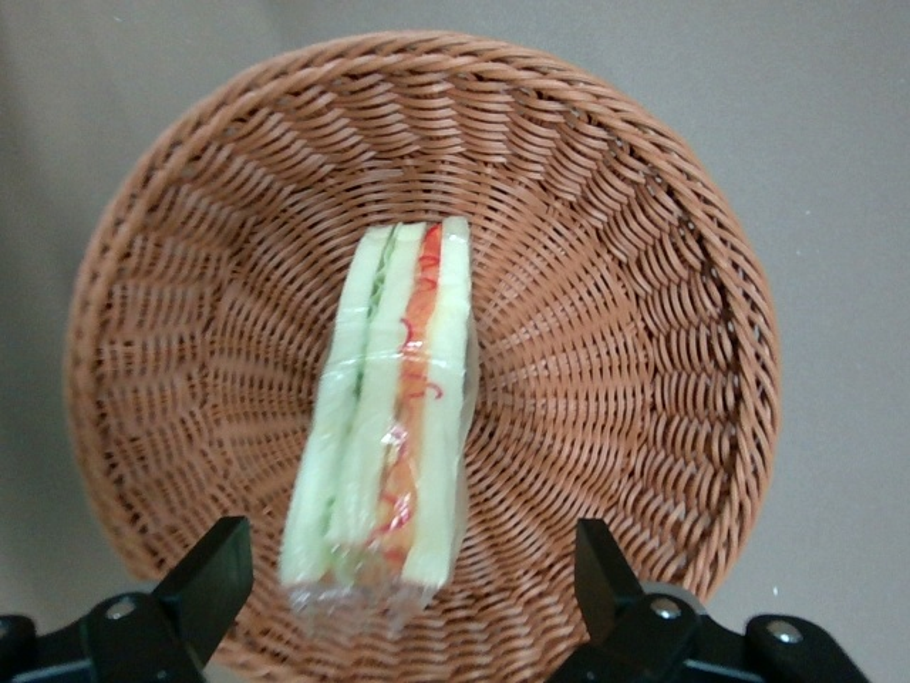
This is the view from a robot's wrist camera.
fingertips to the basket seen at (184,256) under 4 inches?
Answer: No.
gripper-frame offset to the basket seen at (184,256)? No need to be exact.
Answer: It's 4 inches left, 3 inches up and 4 inches forward in the gripper's frame.
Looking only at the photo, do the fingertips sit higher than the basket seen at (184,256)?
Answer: No.
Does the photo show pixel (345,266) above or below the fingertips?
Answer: Pixel (345,266) appears above the fingertips in the photo.
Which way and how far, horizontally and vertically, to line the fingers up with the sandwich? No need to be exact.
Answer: Left: 0 inches / up: 1 inch.
